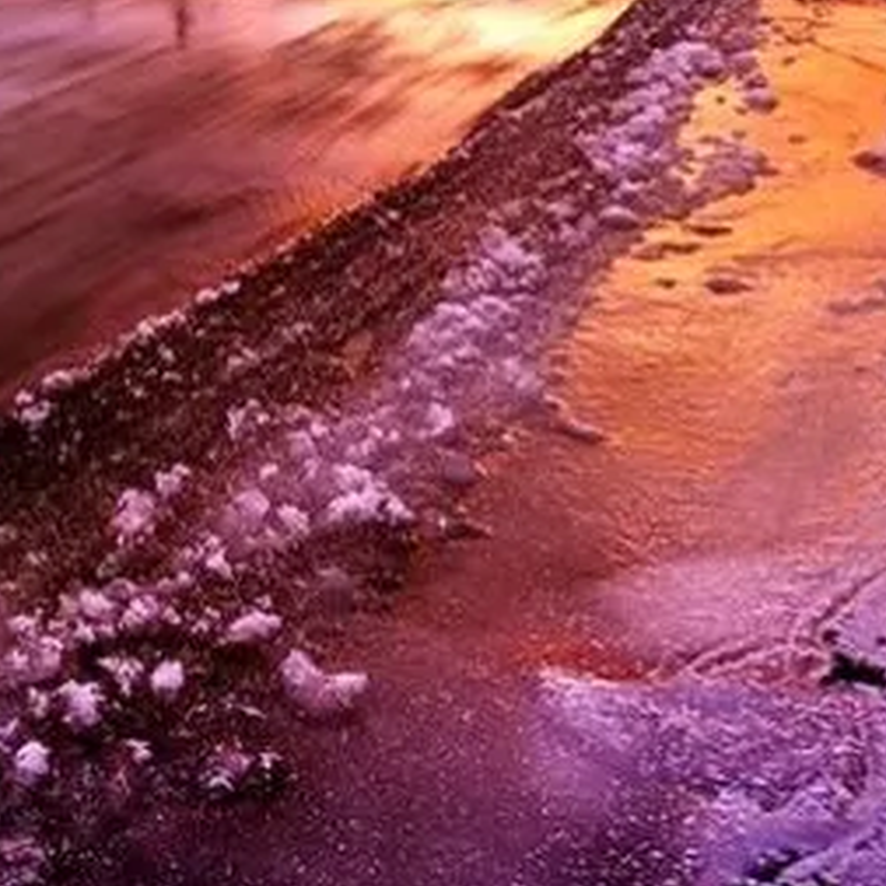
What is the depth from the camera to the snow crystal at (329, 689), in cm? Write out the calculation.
Edge pixels: (278, 670), (363, 700)
True size parallel to the image plane ≈ 19.0 cm
Apparent size = sqrt((363 - 278)^2 + (700 - 670)^2) = 90 px
Focal length ≈ 1560 px
Distance from the camera = focal length * true size / apparent size = 1560 * 19.0 / 90 = 329.3 cm
